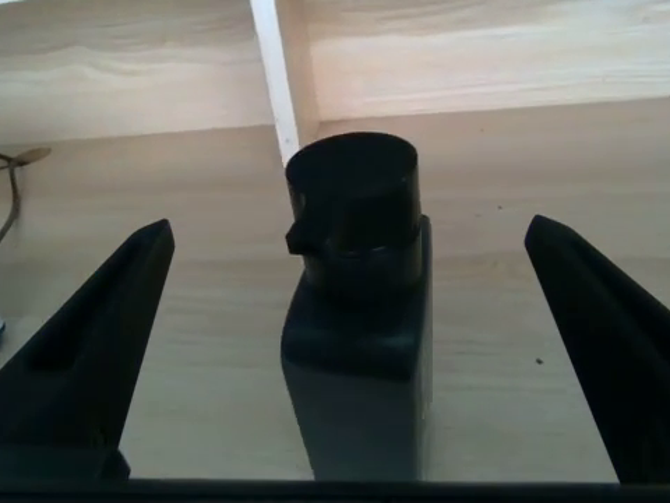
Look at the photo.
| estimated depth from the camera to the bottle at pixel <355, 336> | 11 centimetres. |
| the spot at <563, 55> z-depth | 37 centimetres. |
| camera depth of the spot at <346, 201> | 10 centimetres. |
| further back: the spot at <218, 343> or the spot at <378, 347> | The spot at <218, 343>. |
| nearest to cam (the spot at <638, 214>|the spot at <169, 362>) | The spot at <169, 362>. |
